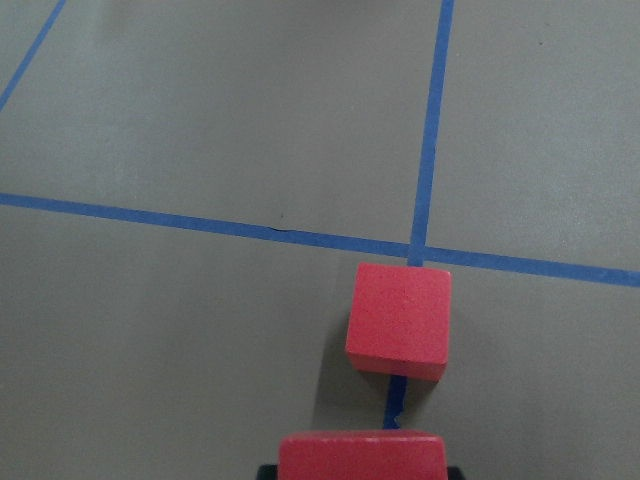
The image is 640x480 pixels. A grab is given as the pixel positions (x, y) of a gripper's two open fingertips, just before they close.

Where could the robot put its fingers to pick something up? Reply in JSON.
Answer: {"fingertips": [[336, 320], [465, 335]]}

